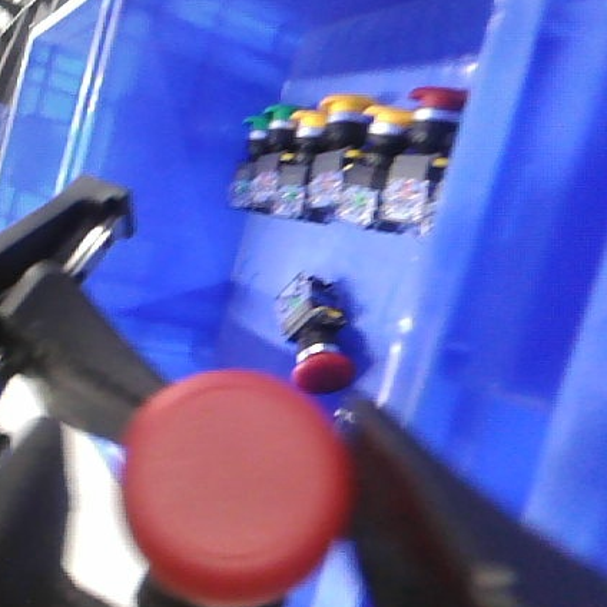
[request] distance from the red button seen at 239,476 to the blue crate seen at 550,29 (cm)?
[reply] 14.0cm
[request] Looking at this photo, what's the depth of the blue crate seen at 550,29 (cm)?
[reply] 17.4cm
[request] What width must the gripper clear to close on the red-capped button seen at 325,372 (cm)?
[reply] 3.9cm
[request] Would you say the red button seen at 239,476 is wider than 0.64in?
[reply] yes
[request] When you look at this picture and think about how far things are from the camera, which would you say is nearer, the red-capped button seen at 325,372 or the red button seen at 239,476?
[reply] the red button
